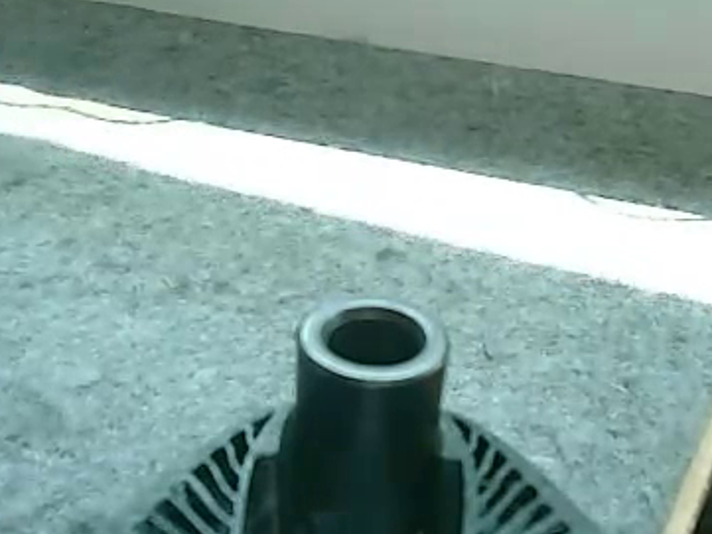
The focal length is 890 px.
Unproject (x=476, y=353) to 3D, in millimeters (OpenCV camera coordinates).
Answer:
(41, 30, 301)

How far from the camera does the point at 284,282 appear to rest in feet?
1.090

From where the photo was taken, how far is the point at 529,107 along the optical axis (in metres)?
0.435

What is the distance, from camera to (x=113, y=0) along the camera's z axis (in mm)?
545

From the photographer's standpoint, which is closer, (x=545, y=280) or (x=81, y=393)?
(x=81, y=393)

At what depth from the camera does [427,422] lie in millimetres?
113

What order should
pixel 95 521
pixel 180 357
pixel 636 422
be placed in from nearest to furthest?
1. pixel 95 521
2. pixel 636 422
3. pixel 180 357

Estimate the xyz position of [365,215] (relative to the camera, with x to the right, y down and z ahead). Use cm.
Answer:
(0.4, -2.1, 36.5)

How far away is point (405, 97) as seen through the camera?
445mm

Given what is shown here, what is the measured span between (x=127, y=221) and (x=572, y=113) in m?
0.216

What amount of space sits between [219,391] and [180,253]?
7.7 centimetres

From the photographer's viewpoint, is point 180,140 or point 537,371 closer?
point 537,371

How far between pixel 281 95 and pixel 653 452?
266mm

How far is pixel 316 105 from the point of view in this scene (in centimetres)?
44.1

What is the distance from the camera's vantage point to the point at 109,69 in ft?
1.555

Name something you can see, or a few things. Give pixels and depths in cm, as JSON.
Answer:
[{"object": "black sleeve", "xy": [365, 438], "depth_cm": 11.0}]

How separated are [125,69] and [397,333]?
0.391m

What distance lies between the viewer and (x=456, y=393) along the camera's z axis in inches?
11.27
